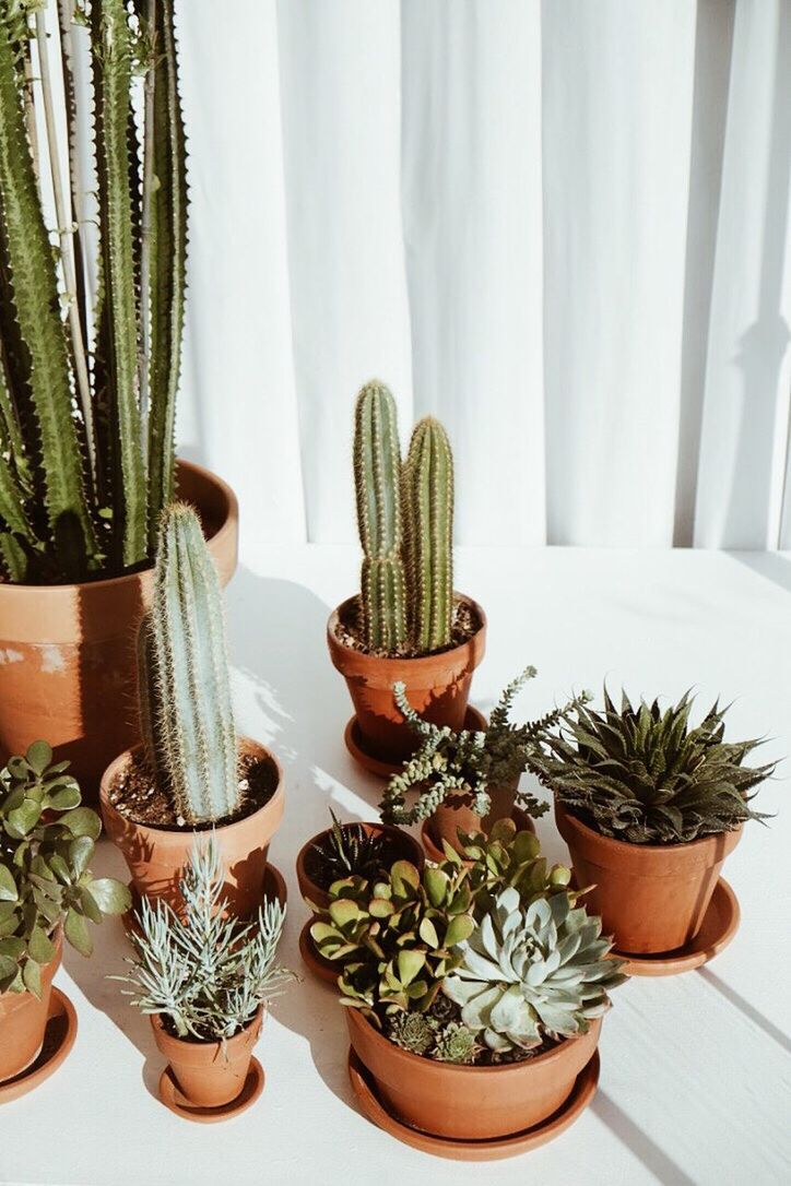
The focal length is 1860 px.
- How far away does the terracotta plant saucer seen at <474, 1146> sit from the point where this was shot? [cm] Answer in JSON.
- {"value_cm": 113.4}
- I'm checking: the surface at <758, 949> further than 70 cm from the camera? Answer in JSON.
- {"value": true}
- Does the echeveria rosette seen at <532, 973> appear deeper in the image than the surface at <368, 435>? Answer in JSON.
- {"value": false}
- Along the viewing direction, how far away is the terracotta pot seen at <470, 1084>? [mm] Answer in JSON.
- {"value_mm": 1102}
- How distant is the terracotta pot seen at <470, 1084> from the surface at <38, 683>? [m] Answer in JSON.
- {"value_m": 0.454}
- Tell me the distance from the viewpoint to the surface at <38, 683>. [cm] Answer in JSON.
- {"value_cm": 135.3}
